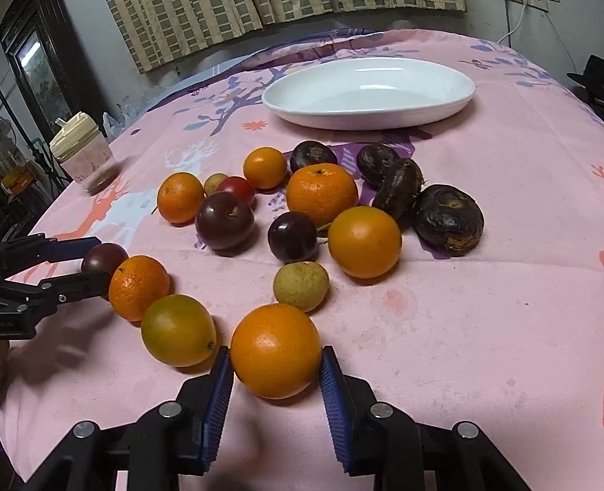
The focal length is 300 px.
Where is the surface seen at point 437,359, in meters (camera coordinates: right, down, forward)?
(0.060, 0.048, 0.113)

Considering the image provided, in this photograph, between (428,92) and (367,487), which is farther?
(428,92)

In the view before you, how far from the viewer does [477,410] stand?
0.091m

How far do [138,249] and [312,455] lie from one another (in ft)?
0.702

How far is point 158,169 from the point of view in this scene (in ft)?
1.123

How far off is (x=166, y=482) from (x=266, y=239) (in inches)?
6.44

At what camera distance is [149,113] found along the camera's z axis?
601 mm

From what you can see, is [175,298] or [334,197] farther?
[334,197]

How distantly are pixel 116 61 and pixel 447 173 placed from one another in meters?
1.736

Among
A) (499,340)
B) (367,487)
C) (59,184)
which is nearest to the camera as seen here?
(367,487)

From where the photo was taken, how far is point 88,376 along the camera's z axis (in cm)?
14.2

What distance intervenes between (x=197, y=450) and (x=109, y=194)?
38.7cm

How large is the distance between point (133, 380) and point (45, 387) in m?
0.099

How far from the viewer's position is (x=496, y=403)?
0.294ft

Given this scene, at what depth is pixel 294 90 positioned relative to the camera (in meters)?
0.377

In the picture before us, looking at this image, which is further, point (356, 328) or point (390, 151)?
point (390, 151)

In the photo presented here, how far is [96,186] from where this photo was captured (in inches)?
14.59

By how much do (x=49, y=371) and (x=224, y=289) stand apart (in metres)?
0.165

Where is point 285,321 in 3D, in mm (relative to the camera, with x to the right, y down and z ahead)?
(-6, 28, 108)

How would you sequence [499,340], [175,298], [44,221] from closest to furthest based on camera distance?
[499,340], [175,298], [44,221]

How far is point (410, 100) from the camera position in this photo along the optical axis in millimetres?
308

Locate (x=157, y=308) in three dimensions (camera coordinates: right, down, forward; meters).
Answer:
(-0.071, 0.030, 0.132)

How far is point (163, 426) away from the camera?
6.0 cm
